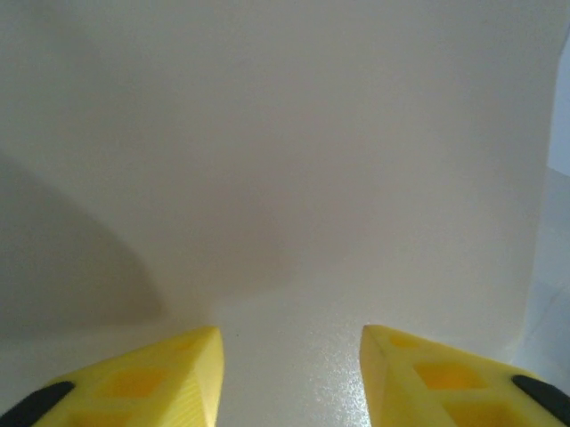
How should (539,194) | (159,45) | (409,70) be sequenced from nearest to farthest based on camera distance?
(159,45) → (409,70) → (539,194)

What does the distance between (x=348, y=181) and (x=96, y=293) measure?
0.243 feet

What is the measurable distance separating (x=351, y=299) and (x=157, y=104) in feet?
0.280

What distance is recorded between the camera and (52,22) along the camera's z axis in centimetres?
6.6

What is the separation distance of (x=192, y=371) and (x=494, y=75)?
0.438 feet

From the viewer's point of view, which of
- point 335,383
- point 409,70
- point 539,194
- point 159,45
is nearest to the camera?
point 159,45

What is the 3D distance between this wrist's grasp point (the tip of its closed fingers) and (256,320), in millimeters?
15

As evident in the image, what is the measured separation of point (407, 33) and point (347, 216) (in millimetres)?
57

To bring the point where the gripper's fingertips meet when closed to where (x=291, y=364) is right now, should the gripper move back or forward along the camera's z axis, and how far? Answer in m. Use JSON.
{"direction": "forward", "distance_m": 0.022}

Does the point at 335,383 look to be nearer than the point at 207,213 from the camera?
No

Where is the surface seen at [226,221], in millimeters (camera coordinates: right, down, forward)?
(-15, 2, 92)

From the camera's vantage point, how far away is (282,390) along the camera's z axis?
0.117 meters

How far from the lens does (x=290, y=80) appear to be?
0.296 feet

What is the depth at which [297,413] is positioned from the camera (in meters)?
0.123

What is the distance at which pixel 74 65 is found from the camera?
0.070 meters

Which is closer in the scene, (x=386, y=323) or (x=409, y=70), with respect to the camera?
(x=409, y=70)

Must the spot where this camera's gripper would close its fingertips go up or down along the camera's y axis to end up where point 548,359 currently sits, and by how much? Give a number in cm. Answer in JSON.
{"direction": "down", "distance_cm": 5.1}

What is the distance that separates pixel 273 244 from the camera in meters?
0.100

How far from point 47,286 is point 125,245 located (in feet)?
0.060

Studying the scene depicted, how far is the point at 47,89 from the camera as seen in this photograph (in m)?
0.069

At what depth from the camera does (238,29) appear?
3.21 inches

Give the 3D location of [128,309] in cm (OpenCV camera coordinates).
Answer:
(-3.9, 2.4, 8.7)

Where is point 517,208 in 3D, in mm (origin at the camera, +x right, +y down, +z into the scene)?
(100, -2, 149)

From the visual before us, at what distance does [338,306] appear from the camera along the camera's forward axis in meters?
0.118

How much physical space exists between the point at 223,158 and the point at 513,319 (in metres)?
0.168

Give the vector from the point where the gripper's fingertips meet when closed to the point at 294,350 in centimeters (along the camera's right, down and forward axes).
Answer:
(0.1, 1.0, 2.1)
